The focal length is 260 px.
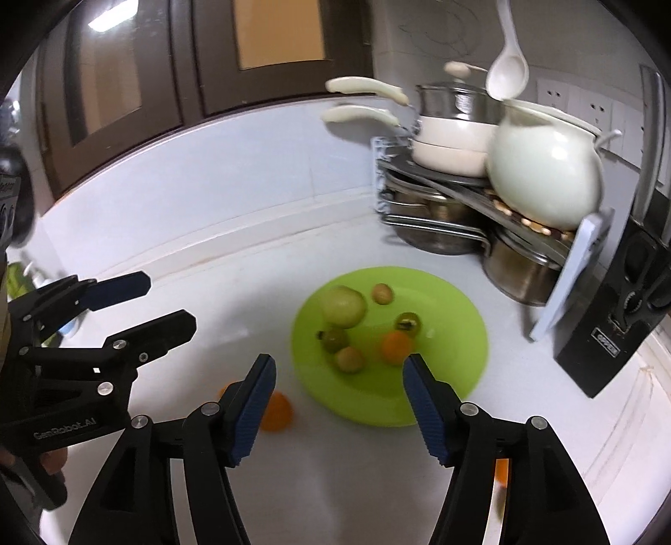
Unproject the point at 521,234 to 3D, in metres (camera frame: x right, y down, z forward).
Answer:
(0.192, -0.057, 0.220)

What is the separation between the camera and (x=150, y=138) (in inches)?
12.95

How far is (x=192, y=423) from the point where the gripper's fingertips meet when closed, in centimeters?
8.1

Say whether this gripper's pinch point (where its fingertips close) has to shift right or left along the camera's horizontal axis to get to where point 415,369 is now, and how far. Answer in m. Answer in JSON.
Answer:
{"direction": "right", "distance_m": 0.031}

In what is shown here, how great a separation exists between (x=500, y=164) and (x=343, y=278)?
24.4 centimetres

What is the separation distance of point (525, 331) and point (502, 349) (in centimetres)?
5.2

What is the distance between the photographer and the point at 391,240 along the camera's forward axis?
17.64 inches

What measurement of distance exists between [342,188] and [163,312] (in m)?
0.404

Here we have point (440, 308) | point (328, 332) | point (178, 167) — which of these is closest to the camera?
point (328, 332)

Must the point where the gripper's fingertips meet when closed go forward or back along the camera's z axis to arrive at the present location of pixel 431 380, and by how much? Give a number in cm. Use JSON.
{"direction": "back", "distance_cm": 3.8}

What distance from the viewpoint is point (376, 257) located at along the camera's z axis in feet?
1.352

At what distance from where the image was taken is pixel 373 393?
230 millimetres

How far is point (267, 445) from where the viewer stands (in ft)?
0.663

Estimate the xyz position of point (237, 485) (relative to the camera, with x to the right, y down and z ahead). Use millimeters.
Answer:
(-91, 177, 169)

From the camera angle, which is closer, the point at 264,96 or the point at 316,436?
the point at 316,436

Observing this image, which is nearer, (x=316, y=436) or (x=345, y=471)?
(x=345, y=471)

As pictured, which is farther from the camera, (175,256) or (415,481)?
(175,256)

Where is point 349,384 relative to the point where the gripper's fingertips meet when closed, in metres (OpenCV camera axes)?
(0.008, 0.056, 0.109)

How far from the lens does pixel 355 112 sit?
0.347 meters

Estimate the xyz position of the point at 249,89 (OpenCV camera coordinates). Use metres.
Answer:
(-0.168, -0.369, 0.355)

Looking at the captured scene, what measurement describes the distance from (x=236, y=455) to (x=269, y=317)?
0.896 feet

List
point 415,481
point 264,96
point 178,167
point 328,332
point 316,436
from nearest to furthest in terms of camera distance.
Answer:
point 415,481 → point 316,436 → point 328,332 → point 178,167 → point 264,96

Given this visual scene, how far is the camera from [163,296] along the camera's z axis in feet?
1.267

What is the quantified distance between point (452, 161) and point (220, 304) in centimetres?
39.5

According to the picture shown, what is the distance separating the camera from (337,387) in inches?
9.16

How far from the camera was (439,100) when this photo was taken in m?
0.284

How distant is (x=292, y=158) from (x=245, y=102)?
0.507ft
